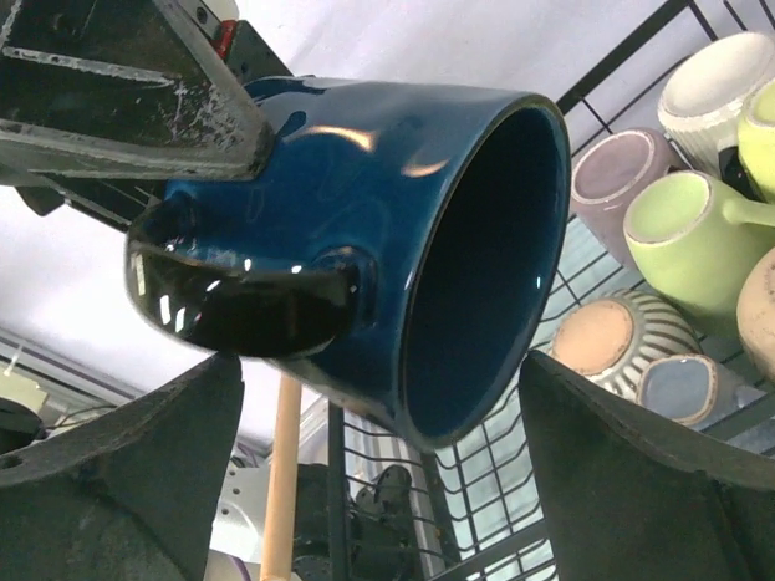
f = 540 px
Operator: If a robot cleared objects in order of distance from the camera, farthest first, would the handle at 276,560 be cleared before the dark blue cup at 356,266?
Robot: Yes.
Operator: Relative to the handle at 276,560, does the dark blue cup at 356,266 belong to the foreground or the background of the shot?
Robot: The foreground.
